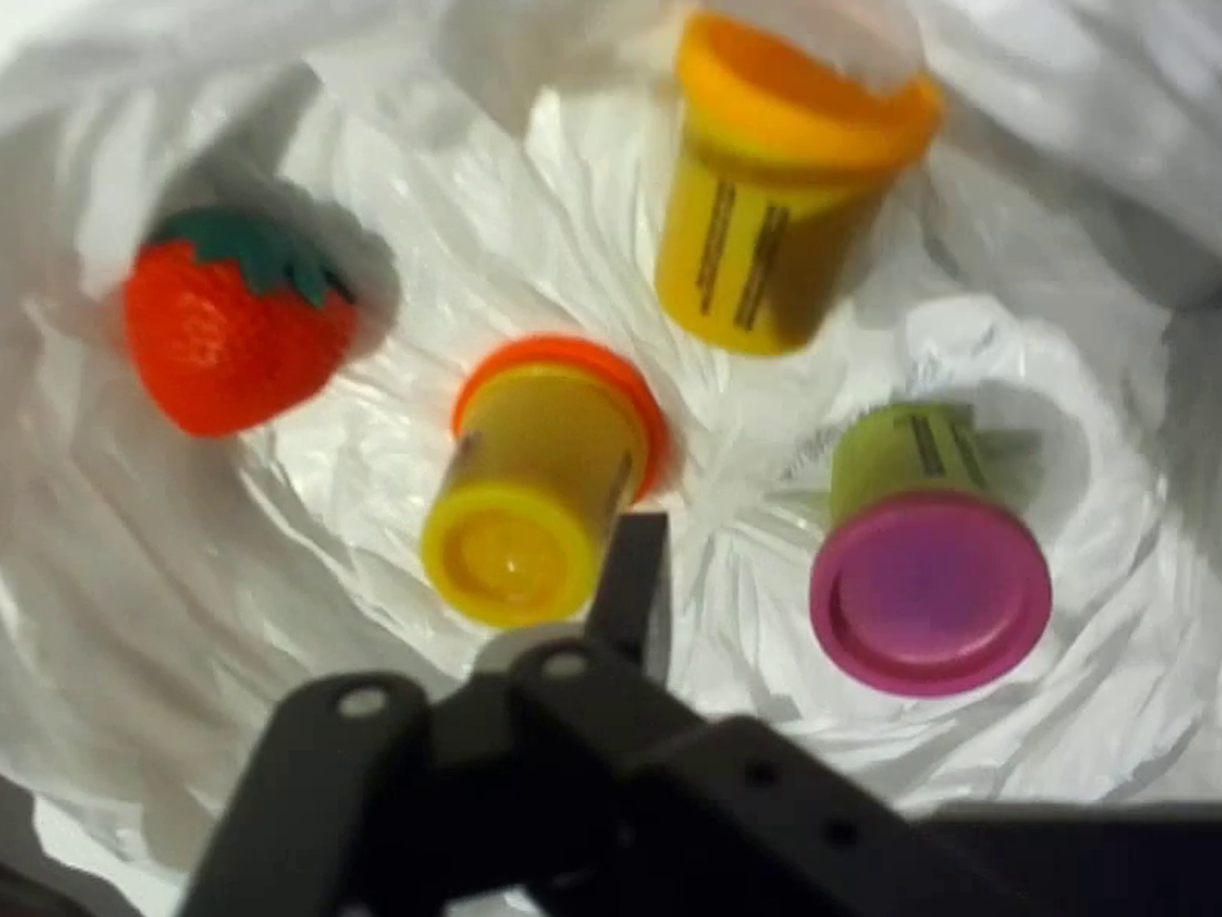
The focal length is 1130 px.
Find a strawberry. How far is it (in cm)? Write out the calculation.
Pixel: (235, 340)
Edge pixels: (136, 372), (323, 255)
Size in pixels = sqrt((323 - 136)^2 + (372 - 255)^2) = 221 px
Real size: about 4.5 cm
Depth = focal length * real size / size in pixels = 1130 * 4.5 / 221 = 23.0 cm
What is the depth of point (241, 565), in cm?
28.6
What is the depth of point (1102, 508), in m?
0.276
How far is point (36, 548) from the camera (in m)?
0.235
